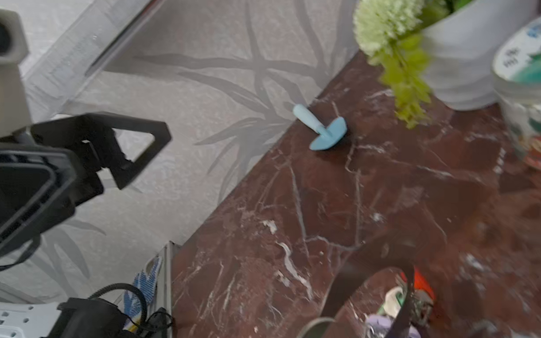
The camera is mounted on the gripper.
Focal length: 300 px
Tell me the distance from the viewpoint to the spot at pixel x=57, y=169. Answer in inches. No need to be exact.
6

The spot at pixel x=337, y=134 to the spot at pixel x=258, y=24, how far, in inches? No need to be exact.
13

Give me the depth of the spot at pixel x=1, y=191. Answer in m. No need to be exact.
0.18

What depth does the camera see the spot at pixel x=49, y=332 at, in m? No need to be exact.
0.36

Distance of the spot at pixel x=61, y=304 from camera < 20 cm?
No.

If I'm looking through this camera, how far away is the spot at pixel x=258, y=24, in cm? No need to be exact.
68

